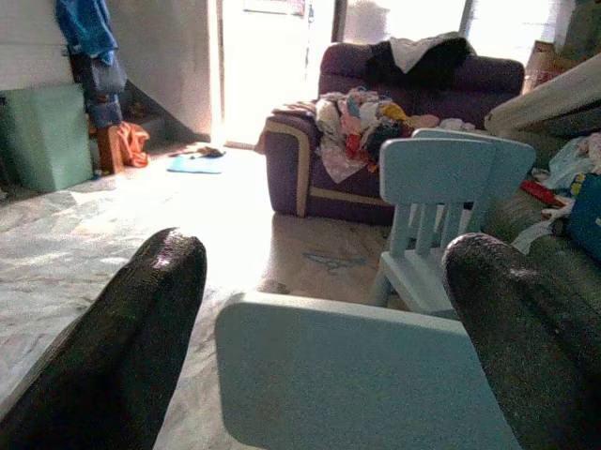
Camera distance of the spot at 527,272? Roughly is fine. I'd estimate 8 cm.
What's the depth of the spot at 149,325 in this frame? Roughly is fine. 7 cm, roughly.
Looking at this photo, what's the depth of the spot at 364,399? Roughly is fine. Looks like 42 cm.
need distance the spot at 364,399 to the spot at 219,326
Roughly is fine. It's about 18 cm.
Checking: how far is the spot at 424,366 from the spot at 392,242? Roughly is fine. Around 83 cm.
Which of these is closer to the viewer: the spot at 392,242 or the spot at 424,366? The spot at 424,366, by the look of it.
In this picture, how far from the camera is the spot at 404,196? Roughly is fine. Roughly 114 cm.
